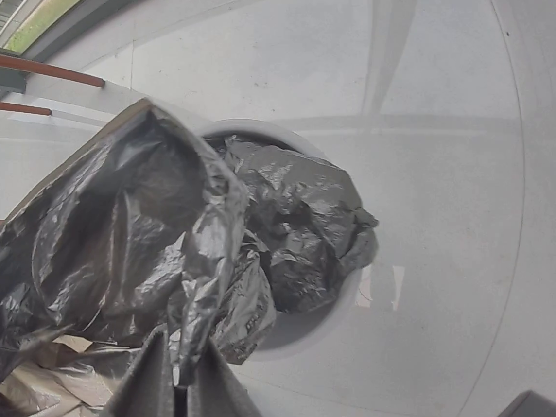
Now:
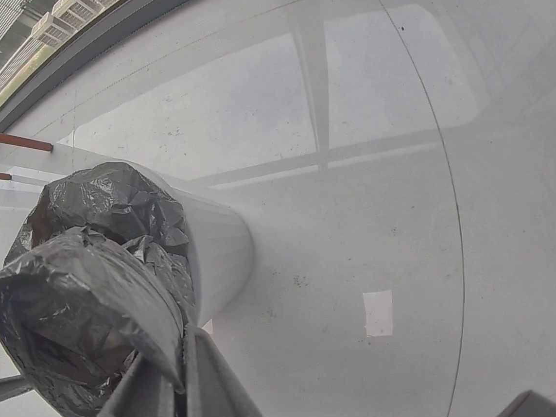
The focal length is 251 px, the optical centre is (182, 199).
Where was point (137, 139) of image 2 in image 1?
[214, 84]
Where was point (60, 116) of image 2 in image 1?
[115, 50]
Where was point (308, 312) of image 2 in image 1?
[374, 287]
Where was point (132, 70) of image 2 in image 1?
[209, 6]
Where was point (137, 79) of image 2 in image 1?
[215, 17]
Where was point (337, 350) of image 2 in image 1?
[390, 325]
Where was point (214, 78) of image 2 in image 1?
[312, 32]
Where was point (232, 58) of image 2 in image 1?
[333, 14]
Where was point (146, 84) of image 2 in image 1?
[227, 25]
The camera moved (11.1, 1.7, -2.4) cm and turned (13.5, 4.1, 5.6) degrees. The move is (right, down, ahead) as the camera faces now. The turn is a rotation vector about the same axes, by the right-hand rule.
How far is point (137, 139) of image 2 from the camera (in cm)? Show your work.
Match in image 1: (214, 84)
Lens distortion: too large to triangulate
Depth by eye: about 54.7 cm
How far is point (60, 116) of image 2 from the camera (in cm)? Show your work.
Match in image 1: (115, 50)
Lens distortion: too large to triangulate
Depth by eye: about 73.4 cm
